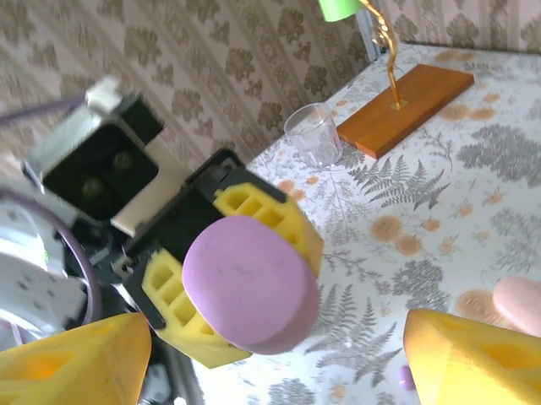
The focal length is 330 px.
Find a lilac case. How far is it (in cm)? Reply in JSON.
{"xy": [251, 283], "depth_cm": 11.5}
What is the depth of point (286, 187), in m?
0.605
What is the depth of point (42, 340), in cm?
7.4
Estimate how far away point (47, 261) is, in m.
0.274
